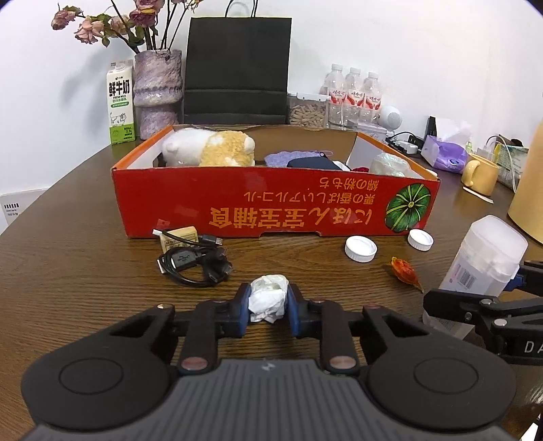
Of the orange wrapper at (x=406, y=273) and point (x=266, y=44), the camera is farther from point (x=266, y=44).
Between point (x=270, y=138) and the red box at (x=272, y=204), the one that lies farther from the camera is point (x=270, y=138).
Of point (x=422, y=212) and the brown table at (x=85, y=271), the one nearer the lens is the brown table at (x=85, y=271).
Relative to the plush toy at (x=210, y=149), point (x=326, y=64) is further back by 35.2 cm.
